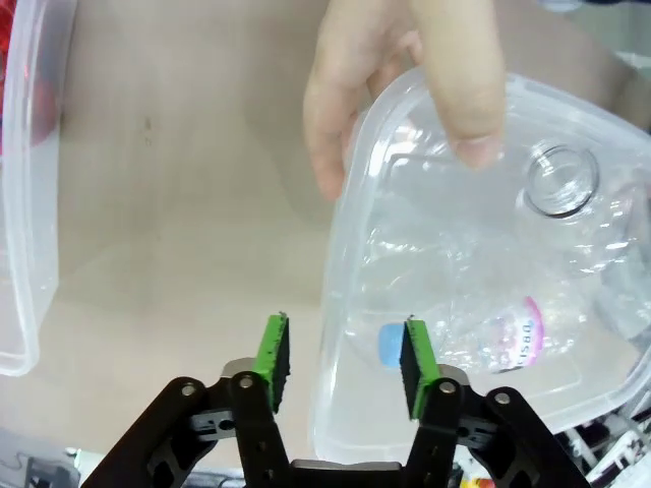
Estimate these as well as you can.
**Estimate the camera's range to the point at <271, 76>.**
Around 0.259 metres.

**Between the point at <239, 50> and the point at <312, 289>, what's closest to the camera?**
The point at <239, 50>.

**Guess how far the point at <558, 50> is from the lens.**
Around 0.244 metres.

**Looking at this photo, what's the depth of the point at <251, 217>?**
Around 0.308 metres.

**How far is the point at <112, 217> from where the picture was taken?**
Around 0.267 metres.

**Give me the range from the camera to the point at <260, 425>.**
Around 0.087 metres.

